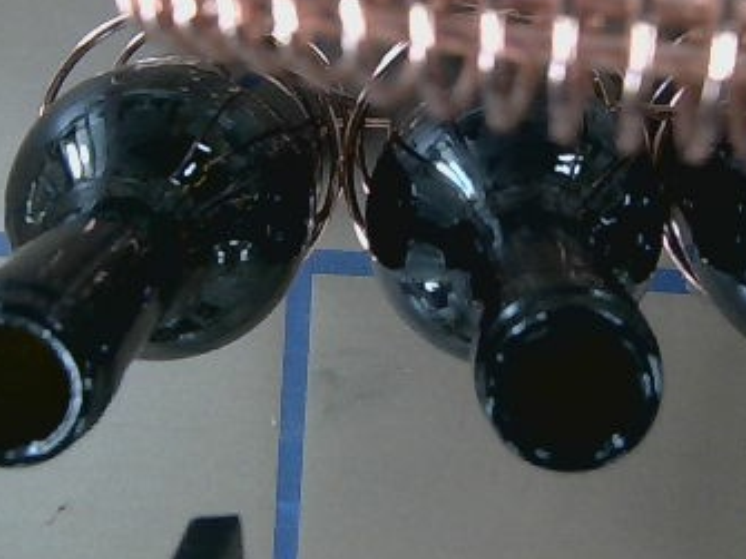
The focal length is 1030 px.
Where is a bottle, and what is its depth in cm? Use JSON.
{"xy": [170, 181], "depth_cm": 21.4}
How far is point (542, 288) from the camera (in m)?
0.158
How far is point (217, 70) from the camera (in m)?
0.250
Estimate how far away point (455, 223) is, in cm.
22.7
